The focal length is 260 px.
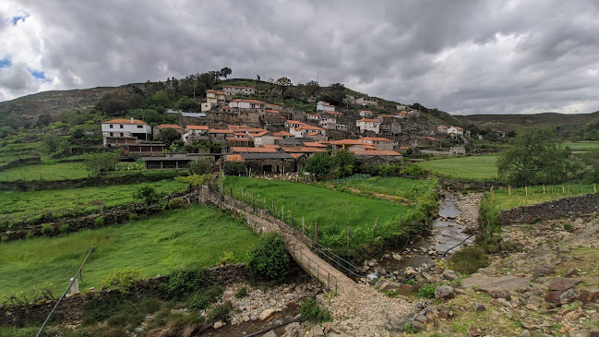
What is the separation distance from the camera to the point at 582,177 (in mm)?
25312

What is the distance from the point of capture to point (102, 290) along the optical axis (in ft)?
34.0

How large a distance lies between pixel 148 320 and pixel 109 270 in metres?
3.86

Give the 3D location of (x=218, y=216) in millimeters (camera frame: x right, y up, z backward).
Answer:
(-6373, -3766, -20344)

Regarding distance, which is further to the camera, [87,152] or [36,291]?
[87,152]

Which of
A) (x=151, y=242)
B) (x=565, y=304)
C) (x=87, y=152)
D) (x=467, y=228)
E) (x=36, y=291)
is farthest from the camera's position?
(x=87, y=152)

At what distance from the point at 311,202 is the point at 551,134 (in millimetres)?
25789

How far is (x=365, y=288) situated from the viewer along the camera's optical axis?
1049 cm

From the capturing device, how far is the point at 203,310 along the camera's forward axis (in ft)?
35.0

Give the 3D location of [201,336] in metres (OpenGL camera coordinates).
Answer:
(-3.59, -6.16, -9.51)

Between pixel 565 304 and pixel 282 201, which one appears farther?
pixel 282 201

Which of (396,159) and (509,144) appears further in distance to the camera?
(396,159)

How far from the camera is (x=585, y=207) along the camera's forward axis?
61.4 ft

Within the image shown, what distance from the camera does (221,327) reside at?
32.7 ft

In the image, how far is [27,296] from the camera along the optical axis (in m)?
9.98

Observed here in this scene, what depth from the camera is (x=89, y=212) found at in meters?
19.0

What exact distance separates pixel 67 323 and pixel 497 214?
968 inches

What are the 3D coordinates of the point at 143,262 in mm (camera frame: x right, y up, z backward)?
(-7826, -4723, -13008)

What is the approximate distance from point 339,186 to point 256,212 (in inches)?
550

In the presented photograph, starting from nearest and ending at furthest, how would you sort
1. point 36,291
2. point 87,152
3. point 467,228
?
point 36,291 → point 467,228 → point 87,152

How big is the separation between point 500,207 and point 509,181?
10.8 m

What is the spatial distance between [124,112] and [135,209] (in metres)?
60.8

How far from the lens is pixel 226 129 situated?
186 feet
